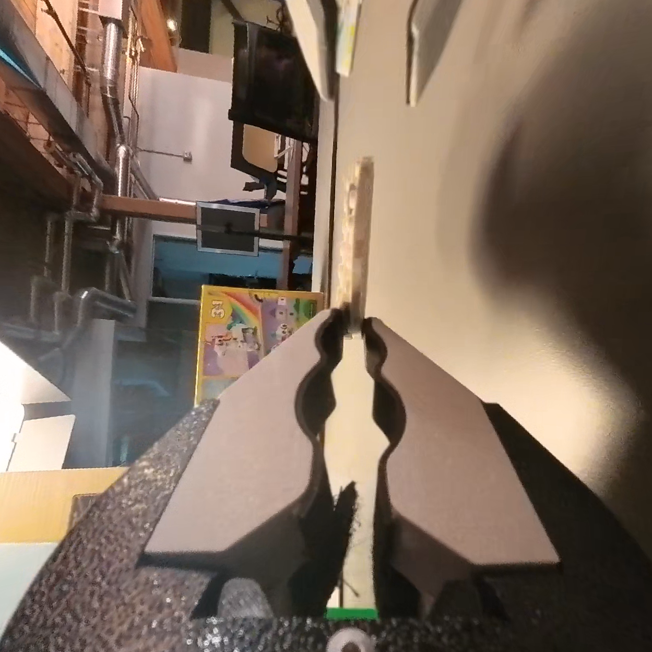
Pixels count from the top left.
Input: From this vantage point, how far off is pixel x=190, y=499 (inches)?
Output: 2.8
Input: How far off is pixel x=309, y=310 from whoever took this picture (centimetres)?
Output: 51.7
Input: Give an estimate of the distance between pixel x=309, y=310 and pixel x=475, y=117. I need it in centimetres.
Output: 36.2
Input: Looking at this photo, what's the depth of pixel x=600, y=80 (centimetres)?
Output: 10.5
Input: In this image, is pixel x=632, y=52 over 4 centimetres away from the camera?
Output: yes
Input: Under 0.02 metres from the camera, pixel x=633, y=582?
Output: no
